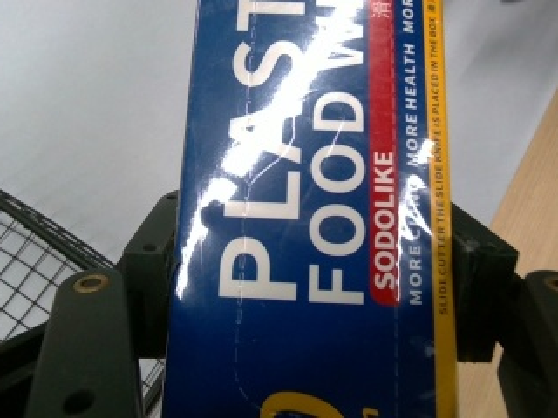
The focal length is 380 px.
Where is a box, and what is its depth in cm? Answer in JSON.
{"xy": [311, 312], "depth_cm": 7.3}
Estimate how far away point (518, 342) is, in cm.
6.9
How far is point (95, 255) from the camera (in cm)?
22.3
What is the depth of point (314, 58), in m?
0.084
